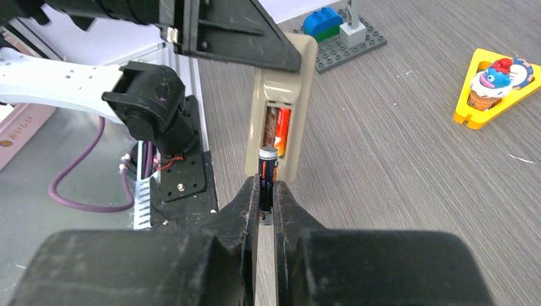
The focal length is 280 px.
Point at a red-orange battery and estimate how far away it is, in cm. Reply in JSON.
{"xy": [284, 113], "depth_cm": 23.5}
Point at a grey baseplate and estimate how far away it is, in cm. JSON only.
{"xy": [335, 54], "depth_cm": 47.0}
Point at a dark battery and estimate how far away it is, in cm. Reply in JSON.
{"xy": [269, 151], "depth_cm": 13.9}
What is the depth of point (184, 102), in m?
0.496
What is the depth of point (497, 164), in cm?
32.4
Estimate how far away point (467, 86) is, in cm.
37.0
